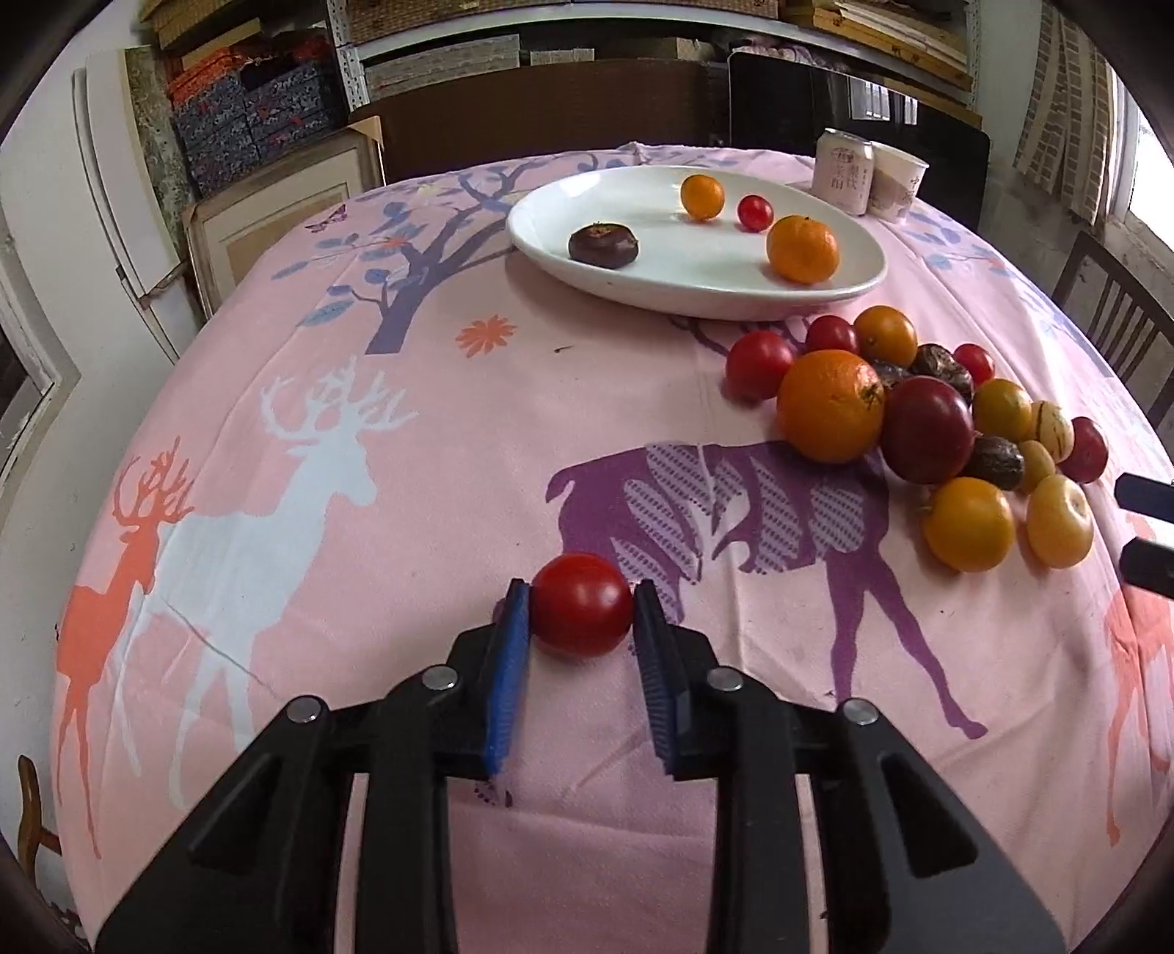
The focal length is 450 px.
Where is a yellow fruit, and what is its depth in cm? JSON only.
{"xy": [968, 528], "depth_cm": 11.5}
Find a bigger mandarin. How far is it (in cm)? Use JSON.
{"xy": [829, 412], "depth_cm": 14.2}
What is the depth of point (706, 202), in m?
0.283
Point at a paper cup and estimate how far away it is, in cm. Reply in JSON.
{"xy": [899, 173], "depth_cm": 29.5}
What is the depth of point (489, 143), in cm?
85.2
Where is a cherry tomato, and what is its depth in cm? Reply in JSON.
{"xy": [580, 601], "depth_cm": 11.3}
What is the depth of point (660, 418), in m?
0.184
